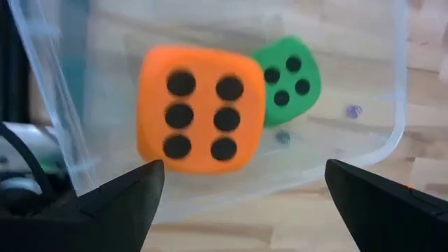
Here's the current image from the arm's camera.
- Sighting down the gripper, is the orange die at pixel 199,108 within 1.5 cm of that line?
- No
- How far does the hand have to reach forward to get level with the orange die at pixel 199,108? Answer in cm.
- 3.5 cm
